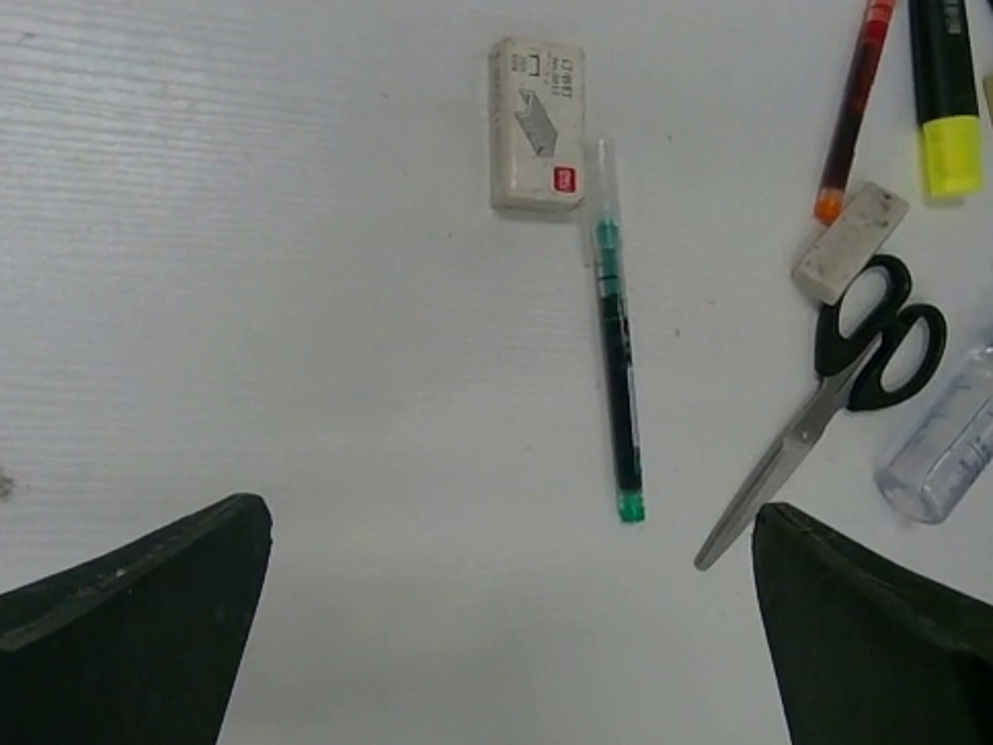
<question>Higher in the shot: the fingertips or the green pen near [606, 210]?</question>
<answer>In the shot, the green pen near [606, 210] appears higher than the fingertips.</answer>
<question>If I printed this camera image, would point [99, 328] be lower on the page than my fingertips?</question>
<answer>No.</answer>
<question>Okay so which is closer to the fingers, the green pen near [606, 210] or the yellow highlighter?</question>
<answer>Of the green pen and the yellow highlighter, the one the claw is nearest to is the green pen.</answer>
